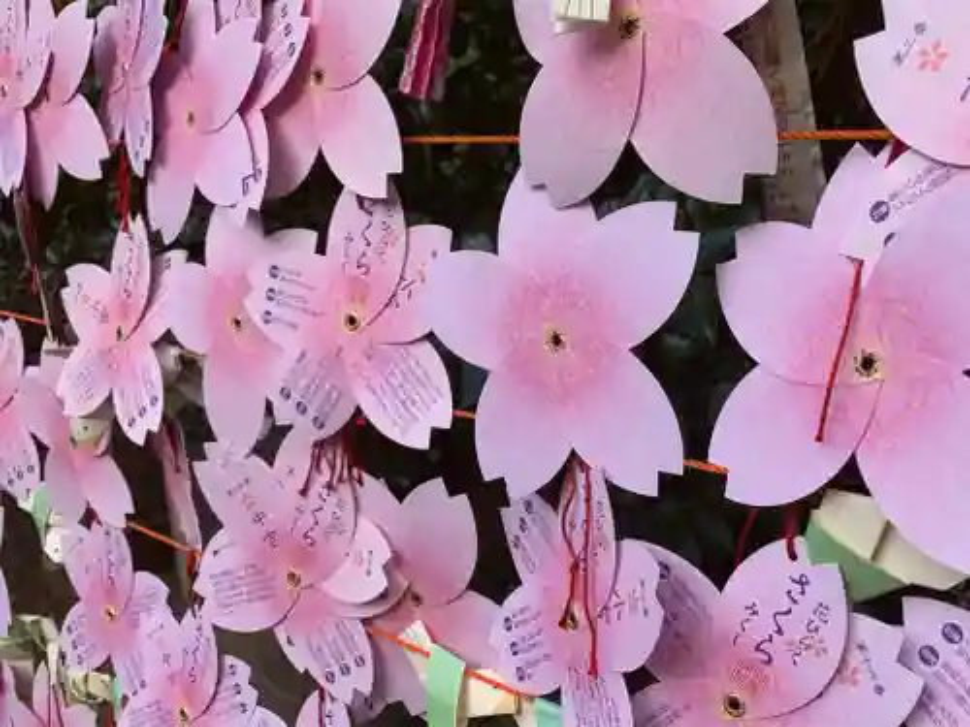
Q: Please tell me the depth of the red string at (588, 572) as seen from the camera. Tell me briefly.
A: It's about 78.4 centimeters away.
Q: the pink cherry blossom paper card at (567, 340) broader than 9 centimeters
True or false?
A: true
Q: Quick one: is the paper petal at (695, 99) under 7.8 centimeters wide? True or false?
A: true
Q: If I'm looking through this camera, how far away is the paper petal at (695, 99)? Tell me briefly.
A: The camera is 70.9 centimeters from the paper petal at (695, 99).
